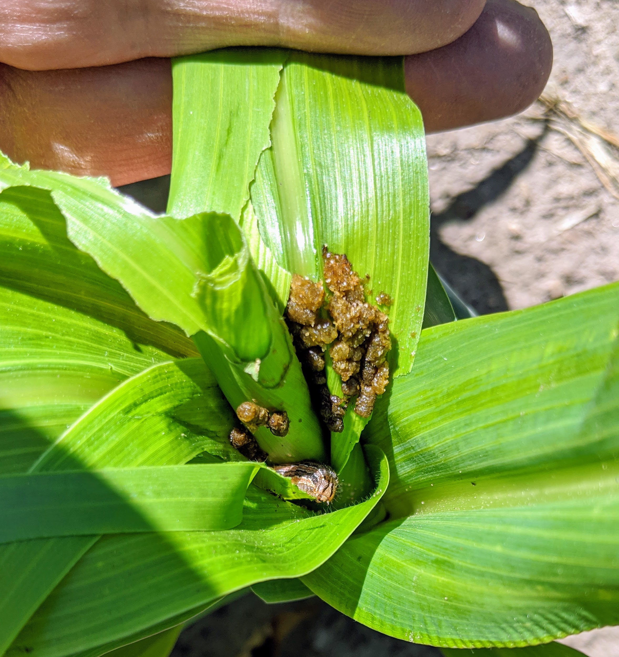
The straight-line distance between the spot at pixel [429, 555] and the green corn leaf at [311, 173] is 2.0 inches.
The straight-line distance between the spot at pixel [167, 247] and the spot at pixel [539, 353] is 1.6 inches.
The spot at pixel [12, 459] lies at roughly 2.9 inches from the camera.
